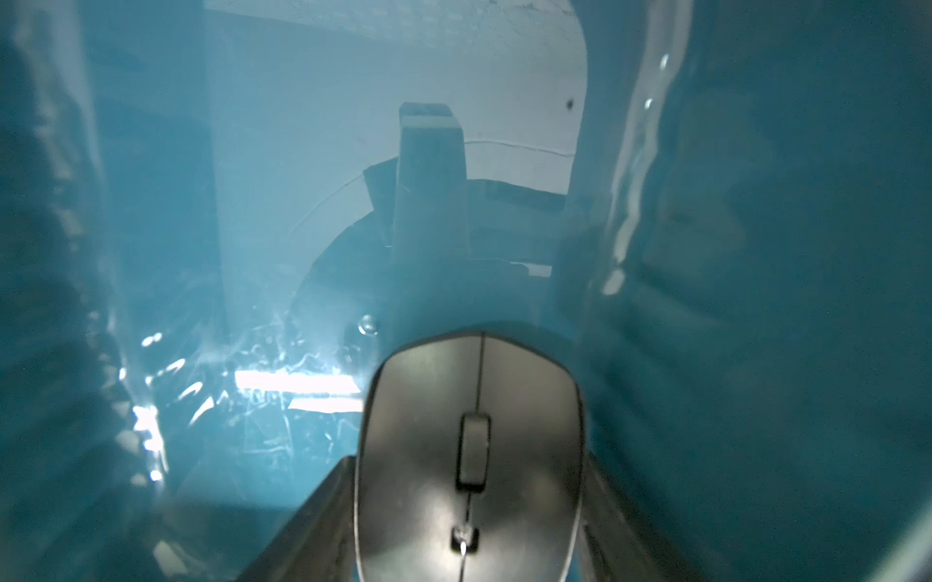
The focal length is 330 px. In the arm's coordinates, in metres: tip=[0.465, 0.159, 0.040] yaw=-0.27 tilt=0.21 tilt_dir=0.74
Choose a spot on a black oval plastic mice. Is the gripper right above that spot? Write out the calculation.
Black oval plastic mice: at (471, 457)
Where the gripper would land: (462, 471)
Offset right in the image ≈ 0.001 m
Offset up in the image ≈ 0.017 m
Image right, in the arm's axes = (cos(yaw), sin(yaw)) = (cos(-0.27), sin(-0.27)) = (0.964, -0.267)
Image up, in the arm's axes = (-sin(yaw), cos(yaw)) = (0.267, 0.964)
Move = offset right × image right + offset up × image up = 0.001 × (0.964, -0.267) + 0.017 × (0.267, 0.964) = (0.006, 0.016) m
Target = tip + move = (0.465, 0.159) + (0.006, 0.016) = (0.471, 0.175) m
Distance to move = √(0.006² + 0.016²) = 0.017 m
Lined up (within 0.02 m)? 0.017 < 0.02, so yes
